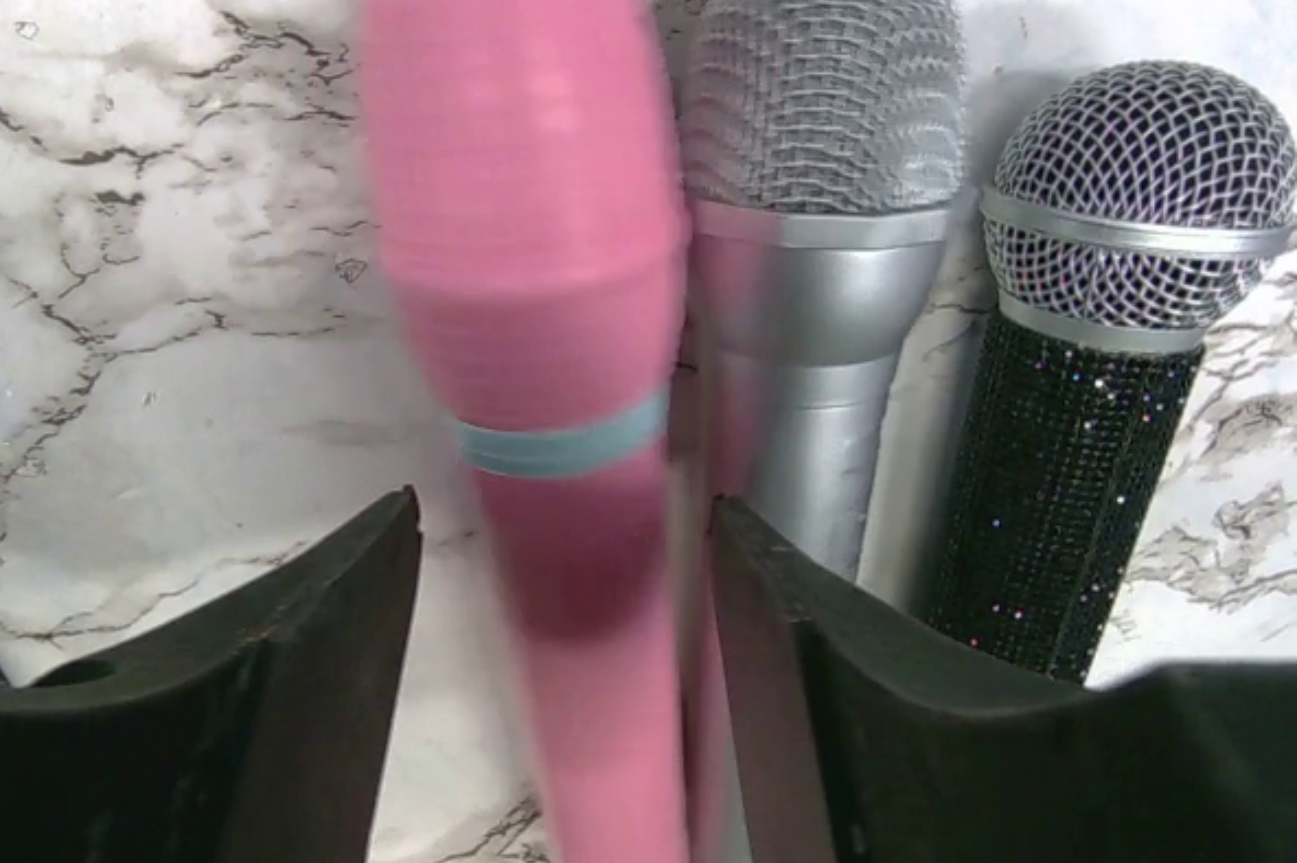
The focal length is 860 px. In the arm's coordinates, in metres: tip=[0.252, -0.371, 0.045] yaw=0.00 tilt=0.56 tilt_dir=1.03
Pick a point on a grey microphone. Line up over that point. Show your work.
Grey microphone: at (822, 123)
Going straight down, the gripper lands at: (565, 515)
Gap right in the picture: about 0.033 m
Gap up in the picture: about 0.065 m
Picture right, in the arm's axes = (cos(yaw), sin(yaw)) = (cos(0.00), sin(0.00)) = (1.000, 0.000)
Picture up, in the arm's axes = (-sin(yaw), cos(yaw)) = (0.000, 1.000)
Move = gap right * picture right + gap up * picture up = 0.033 * (1.000, 0.000) + 0.065 * (0.000, 1.000) = (0.033, 0.065) m
Target = tip + move = (0.252, -0.371) + (0.033, 0.065) = (0.285, -0.306) m
Length of the move = sqrt(0.033^2 + 0.065^2) = 0.073 m
Lined up already (within 0.02 m)? 0.073 >= 0.02, so no
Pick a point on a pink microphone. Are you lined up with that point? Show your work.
Pink microphone: at (520, 150)
Going straight down, the gripper lands at: (565, 515)
Gap right in the picture: about -0.009 m
Gap up in the picture: about 0.063 m
Picture right, in the arm's axes = (cos(yaw), sin(yaw)) = (cos(0.00), sin(0.00)) = (1.000, 0.000)
Picture up, in the arm's axes = (-sin(yaw), cos(yaw)) = (0.000, 1.000)
Move = gap right * picture right + gap up * picture up = -0.009 * (1.000, 0.000) + 0.063 * (0.000, 1.000) = (-0.009, 0.063) m
Target = tip + move = (0.252, -0.371) + (-0.009, 0.063) = (0.243, -0.308) m
Length of the move = sqrt((-0.009)^2 + 0.063^2) = 0.064 m
Lined up (within 0.02 m)? 0.064 >= 0.02, so no
